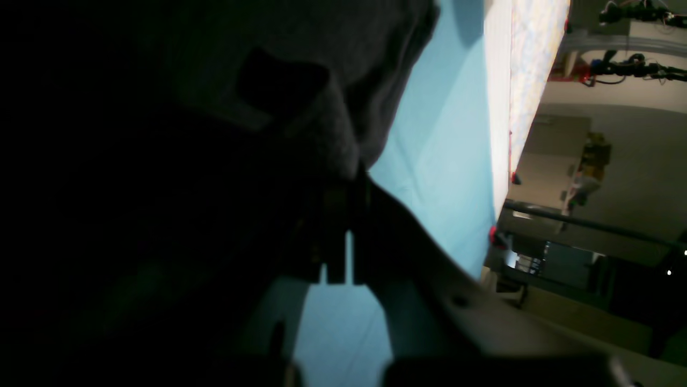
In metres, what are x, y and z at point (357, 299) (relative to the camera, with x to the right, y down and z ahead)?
(0.014, 0.102, 0.287)

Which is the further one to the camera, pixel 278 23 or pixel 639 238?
pixel 639 238

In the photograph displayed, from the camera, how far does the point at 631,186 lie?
345.9cm

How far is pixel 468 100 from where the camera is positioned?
41.7 cm

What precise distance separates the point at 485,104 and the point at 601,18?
121.3cm

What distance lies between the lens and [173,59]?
0.380ft

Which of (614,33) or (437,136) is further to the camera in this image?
(614,33)

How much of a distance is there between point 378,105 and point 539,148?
4.000 meters

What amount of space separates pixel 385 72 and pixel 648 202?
16.018 feet

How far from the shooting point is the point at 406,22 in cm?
24.0

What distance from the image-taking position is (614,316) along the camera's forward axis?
152.82 inches

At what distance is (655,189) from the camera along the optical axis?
333.8 centimetres

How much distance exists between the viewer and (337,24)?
183mm

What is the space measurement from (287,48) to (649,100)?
13.548ft

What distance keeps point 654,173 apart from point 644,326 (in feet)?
6.774

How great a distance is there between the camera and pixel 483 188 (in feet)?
2.034

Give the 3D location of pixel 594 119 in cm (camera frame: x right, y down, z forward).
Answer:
(277.5, -82.4, 320.8)

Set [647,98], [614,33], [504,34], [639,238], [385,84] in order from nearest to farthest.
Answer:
[385,84]
[504,34]
[639,238]
[614,33]
[647,98]

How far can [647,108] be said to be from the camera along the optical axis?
2.883 m

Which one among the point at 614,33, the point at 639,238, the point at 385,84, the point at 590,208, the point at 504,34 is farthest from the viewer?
the point at 590,208

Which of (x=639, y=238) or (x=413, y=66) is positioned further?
(x=639, y=238)

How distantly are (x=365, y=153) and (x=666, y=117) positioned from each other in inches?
164.89

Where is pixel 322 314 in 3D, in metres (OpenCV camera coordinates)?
(-0.017, 0.100, 0.244)
